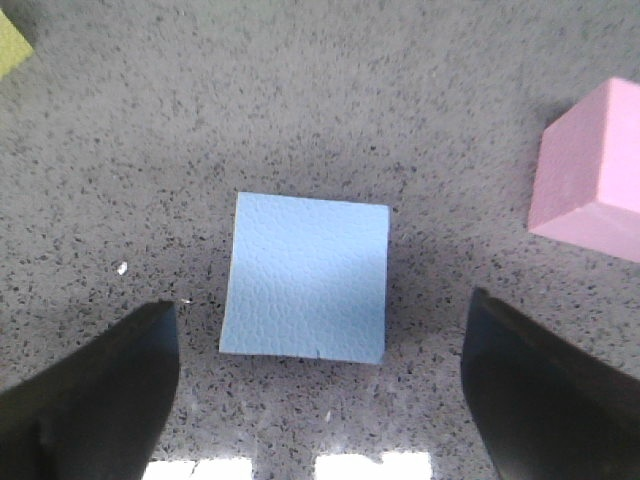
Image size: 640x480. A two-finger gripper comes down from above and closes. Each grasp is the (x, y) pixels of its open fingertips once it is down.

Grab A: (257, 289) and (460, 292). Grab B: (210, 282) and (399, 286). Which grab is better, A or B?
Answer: B

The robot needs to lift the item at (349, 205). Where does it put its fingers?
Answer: [[210, 276], [399, 291]]

